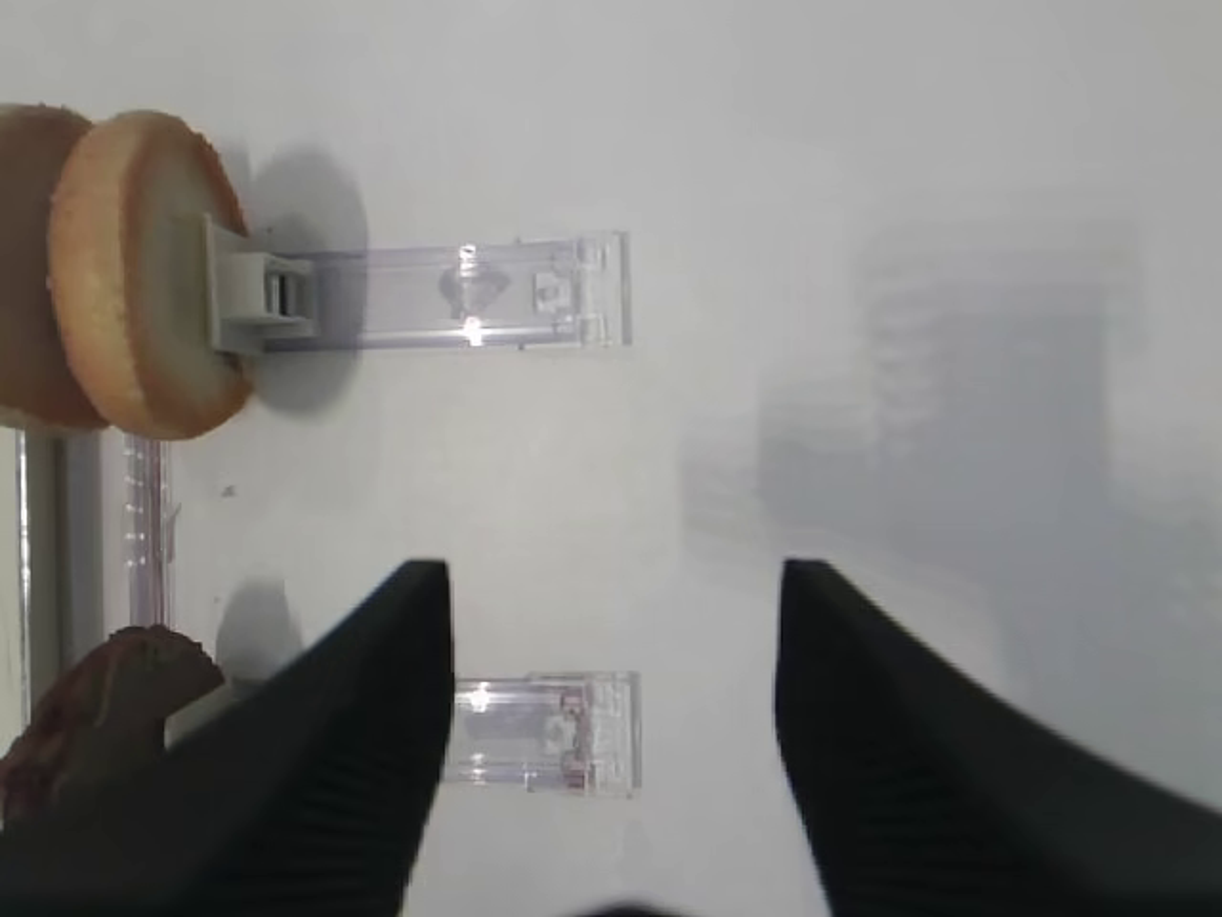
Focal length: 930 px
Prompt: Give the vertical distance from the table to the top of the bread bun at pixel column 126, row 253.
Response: It reaches 3.7 inches.

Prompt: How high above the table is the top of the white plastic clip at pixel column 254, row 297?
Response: It reaches 1.8 inches.

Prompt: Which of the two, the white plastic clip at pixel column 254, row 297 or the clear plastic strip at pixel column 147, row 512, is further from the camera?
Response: It's the clear plastic strip.

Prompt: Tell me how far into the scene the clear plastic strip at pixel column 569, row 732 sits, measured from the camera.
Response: It's about 12.4 inches away.

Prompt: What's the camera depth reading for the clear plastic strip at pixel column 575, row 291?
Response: 12.2 inches, roughly.

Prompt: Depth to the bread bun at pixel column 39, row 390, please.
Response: It's 9.9 inches away.

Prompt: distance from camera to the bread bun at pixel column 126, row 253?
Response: That's 9.2 inches.

